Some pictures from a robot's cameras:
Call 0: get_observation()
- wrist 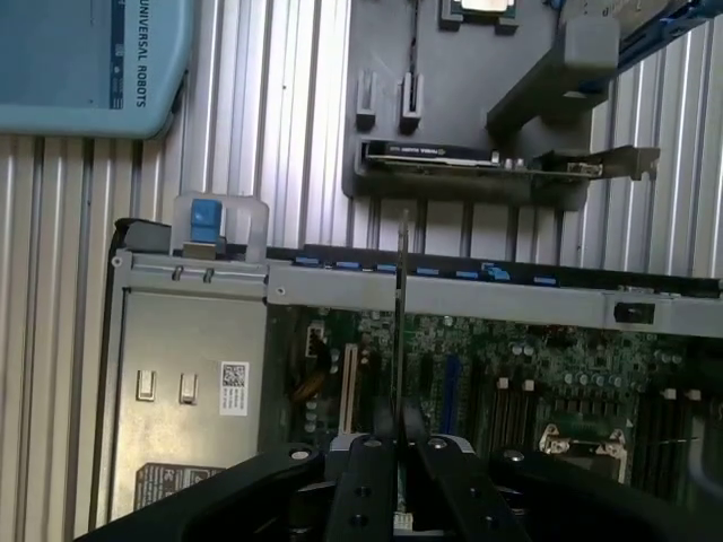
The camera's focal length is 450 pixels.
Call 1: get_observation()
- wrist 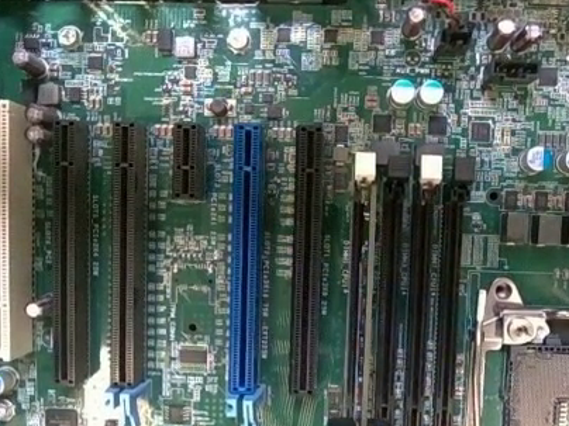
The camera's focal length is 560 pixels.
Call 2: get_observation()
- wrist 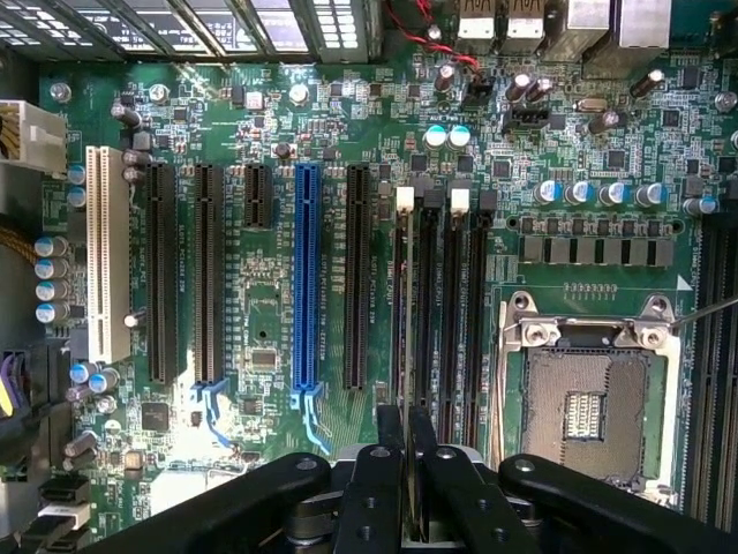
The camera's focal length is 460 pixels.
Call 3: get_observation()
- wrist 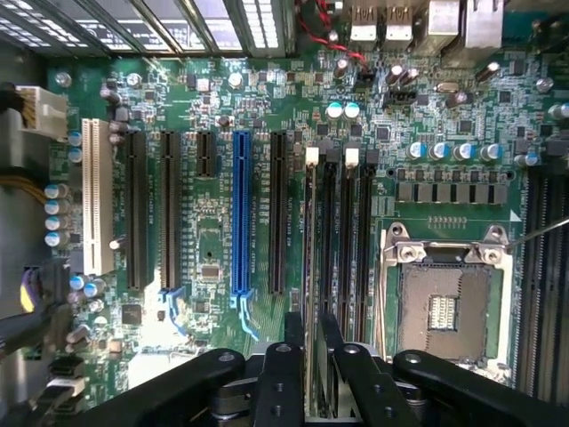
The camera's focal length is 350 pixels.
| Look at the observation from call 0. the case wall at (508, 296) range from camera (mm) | 206 |
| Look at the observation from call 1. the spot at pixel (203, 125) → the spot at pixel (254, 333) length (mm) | 74 |
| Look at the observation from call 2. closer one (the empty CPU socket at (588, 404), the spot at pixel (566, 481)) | spot at pixel (566, 481) |
